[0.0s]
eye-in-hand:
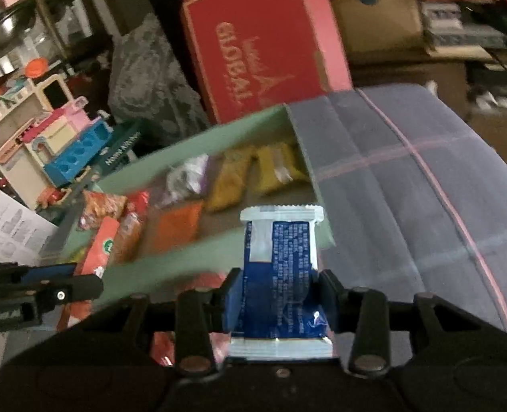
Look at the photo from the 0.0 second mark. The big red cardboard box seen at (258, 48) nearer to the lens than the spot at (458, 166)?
No
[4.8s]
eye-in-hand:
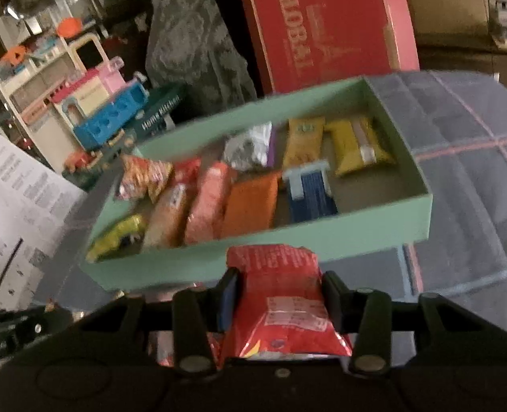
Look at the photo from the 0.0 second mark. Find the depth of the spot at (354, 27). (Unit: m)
I'd estimate 0.566 m.
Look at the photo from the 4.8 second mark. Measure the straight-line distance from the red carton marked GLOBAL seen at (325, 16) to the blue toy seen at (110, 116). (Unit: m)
Looks like 0.730 m.
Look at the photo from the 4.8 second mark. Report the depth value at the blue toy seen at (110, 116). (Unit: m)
Depth: 0.872 m.
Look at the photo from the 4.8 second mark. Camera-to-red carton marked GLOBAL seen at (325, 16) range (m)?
Maybe 0.485 m.
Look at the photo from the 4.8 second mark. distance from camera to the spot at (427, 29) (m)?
0.489 m or so.
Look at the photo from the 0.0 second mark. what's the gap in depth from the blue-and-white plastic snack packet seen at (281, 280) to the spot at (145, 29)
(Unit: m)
Just about 0.861 m.
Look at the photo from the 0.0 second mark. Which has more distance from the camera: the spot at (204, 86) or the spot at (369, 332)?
The farther one is the spot at (204, 86).
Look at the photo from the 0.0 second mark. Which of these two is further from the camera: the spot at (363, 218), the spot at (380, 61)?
The spot at (380, 61) is more distant.
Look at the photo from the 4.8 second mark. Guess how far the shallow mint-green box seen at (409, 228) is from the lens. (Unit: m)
0.225 m or so.
